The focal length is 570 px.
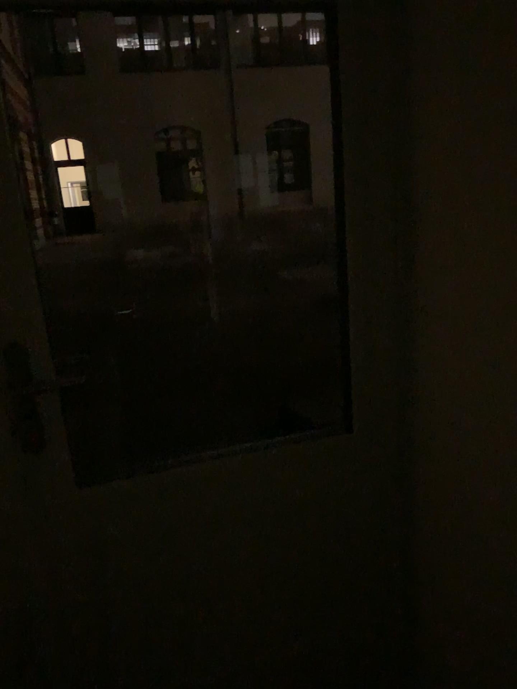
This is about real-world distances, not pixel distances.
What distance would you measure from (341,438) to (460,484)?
27 centimetres

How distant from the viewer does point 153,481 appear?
1.22 meters

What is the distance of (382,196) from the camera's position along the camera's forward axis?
1173 mm

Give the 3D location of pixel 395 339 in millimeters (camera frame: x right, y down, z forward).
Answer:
(316, 5, 1302)

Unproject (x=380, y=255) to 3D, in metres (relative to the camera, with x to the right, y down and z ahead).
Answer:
(0.25, -0.17, 1.19)

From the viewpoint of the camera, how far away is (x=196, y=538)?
1.29 meters

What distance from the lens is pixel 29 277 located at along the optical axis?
1.05 meters

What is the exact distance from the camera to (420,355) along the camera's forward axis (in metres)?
1.31

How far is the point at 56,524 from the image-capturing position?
118 centimetres

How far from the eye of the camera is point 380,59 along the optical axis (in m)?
1.12

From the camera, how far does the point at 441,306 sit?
1.18 m

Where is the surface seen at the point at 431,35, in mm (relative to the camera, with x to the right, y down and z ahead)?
(333, -580, 1097)

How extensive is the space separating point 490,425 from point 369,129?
0.61m

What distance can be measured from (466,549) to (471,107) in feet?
2.93

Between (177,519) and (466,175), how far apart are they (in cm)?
92

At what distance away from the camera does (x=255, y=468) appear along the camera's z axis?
1279mm
